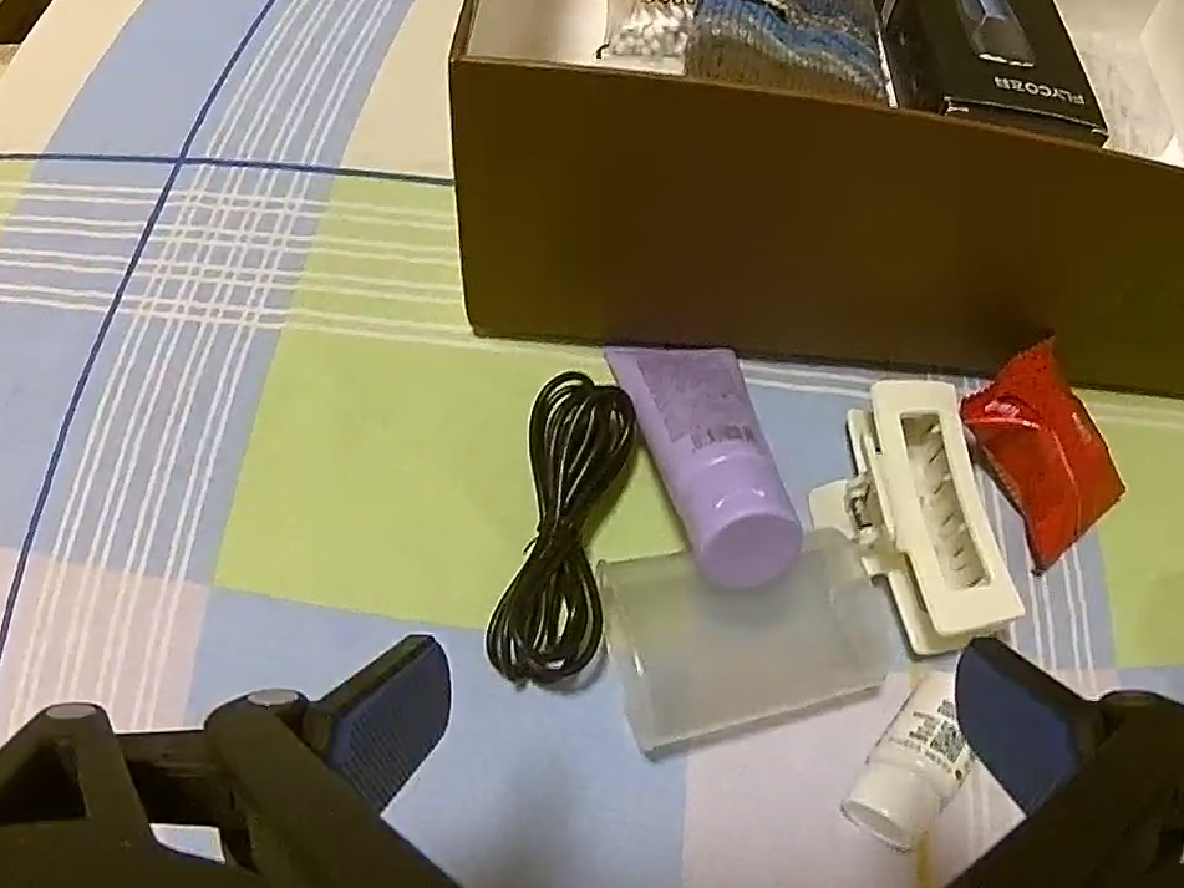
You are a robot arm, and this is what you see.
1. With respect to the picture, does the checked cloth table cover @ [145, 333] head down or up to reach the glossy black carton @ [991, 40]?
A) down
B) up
B
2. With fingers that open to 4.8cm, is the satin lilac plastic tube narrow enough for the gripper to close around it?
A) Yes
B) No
A
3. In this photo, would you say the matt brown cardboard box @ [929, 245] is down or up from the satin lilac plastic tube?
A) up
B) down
A
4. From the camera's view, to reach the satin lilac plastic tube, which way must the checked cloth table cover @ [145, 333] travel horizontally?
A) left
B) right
B
